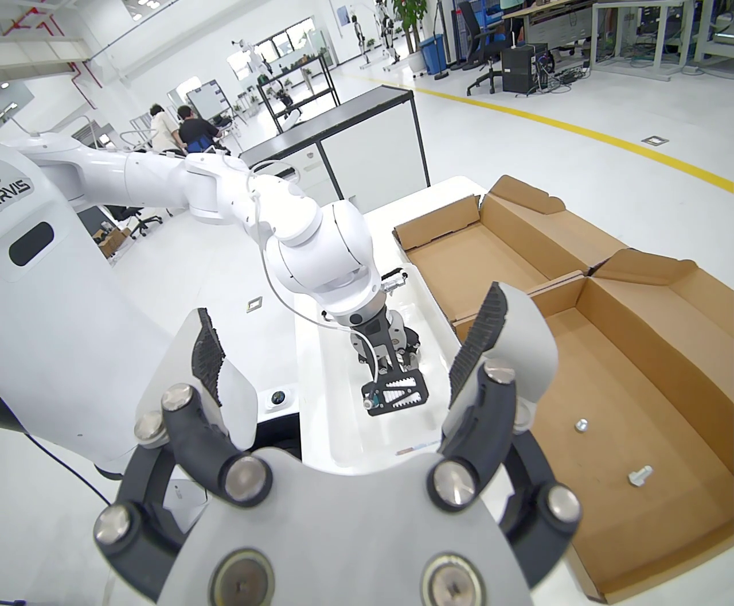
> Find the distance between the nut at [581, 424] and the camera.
Approximately 32 cm.
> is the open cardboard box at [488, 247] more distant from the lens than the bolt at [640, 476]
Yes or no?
Yes.
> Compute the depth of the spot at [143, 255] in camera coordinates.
Approximately 385 cm.
